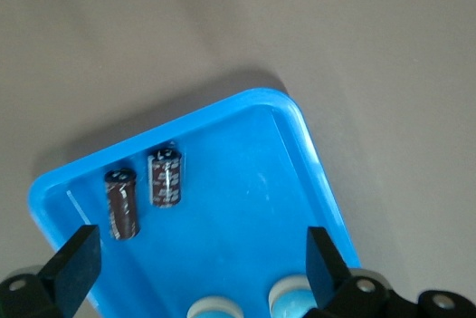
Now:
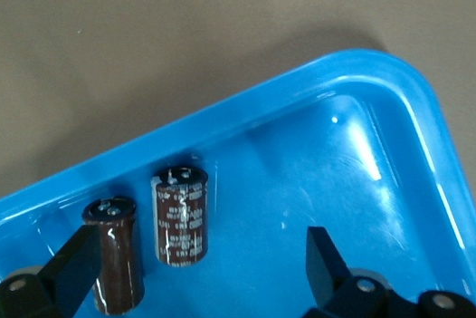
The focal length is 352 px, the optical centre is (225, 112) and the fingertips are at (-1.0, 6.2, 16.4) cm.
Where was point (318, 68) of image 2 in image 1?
[243, 96]
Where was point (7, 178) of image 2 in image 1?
[46, 159]
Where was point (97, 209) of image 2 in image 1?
[112, 176]
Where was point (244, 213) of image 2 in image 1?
[203, 176]
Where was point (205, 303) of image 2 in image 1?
[180, 232]
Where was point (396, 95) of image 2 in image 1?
[286, 116]
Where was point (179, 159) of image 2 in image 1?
[163, 145]
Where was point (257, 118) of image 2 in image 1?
[209, 123]
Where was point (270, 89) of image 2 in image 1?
[216, 107]
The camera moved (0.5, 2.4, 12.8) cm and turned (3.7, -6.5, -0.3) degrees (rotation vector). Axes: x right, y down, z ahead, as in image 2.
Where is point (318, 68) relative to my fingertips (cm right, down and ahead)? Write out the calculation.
Same point in image 1: (243, 96)
Lens distortion: small
Corrected for the turn = (243, 96) rotated by (-3.7, 6.5, 0.3) degrees = (283, 119)
Parallax in y = 119 - 68 = 51 px
Pixels from centre = 119 - 112 = 7 px
Depth = (focal length × move down - pixels from centre × move ahead) / parallax = (352 × 2.4 - 7 × 12.8) / 51 = (844.8 - 89.6) / 51 = 755.2 / 51 = 14.8 cm
Right of the camera = (x - centre x) × depth / focal length = (318 - 225) × 14.8 / 352 = 3.9 cm
Down from the camera = (y - centre y) × depth / focal length = (68 - 112) × 14.8 / 352 = -1.9 cm
From the fingertips = (right, down, depth) - fingertips = (3.9, -1.9, 14.8) - (-1.0, 6.2, 16.4) = (4.9, -8.1, -1.6) cm
If I closed now, would that point be between the fingertips? no
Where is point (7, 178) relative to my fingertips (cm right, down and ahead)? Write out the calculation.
Same point in image 1: (46, 159)
Lens distortion: small
Corrected for the turn = (46, 159) rotated by (-3.7, 6.5, 0.3) degrees = (92, 179)
Parallax in x = 92 - 7 = 85 px
Pixels from centre = 92 - 225 = -133 px
Depth = (focal length × move right - pixels from centre × move ahead) / parallax = (352 × 0.5 - (-133) × 12.8) / 85 = (176 - (-1702.4)) / 85 = 1878.4 / 85 = 22.1 cm
Right of the camera = (x - centre x) × depth / focal length = (7 - 225) × 22.1 / 352 = -13.7 cm
Down from the camera = (y - centre y) × depth / focal length = (178 - 112) × 22.1 / 352 = 4.1 cm
From the fingertips = (right, down, depth) - fingertips = (-13.7, 4.1, 22.1) - (-1.0, 6.2, 16.4) = (-12.7, -2.1, 5.7) cm
If I closed now, would that point be between the fingertips? no
